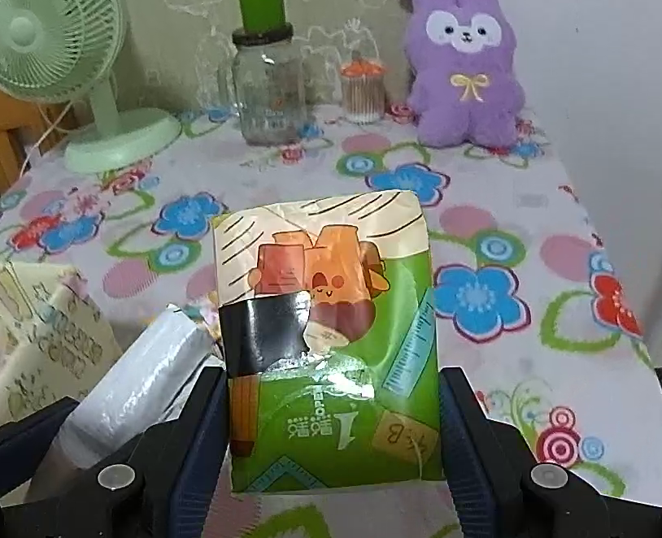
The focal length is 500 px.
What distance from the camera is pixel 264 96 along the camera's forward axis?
54.8 centimetres

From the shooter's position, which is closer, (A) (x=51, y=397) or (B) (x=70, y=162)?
(A) (x=51, y=397)

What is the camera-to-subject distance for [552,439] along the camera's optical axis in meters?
0.267

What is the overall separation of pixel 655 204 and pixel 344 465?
33.36 inches

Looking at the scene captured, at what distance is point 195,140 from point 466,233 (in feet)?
1.276

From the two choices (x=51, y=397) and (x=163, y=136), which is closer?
(x=51, y=397)

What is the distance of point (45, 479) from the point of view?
0.440 ft

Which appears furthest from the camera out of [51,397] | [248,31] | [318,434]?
[248,31]

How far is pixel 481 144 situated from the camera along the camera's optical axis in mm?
552

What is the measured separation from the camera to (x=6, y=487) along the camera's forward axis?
4.48 inches

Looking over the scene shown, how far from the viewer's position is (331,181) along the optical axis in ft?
1.687

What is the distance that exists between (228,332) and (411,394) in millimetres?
45

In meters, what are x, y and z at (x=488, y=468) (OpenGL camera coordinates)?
(0.028, -0.036, -0.081)

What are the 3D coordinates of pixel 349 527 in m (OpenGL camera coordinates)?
(0.010, -0.136, -0.239)

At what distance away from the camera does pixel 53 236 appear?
48.1 centimetres

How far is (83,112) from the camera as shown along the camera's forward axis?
0.738 metres

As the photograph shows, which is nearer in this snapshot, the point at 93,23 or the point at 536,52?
the point at 93,23

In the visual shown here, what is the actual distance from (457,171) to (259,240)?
1.422 feet

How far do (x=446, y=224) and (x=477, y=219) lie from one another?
0.103 ft

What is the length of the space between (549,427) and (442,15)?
47.9 centimetres

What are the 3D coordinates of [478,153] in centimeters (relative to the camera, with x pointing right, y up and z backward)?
(16.8, 13.1, -54.4)

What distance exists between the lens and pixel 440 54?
0.531 m

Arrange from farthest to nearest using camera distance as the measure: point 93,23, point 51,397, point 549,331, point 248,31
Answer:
point 248,31 → point 93,23 → point 549,331 → point 51,397
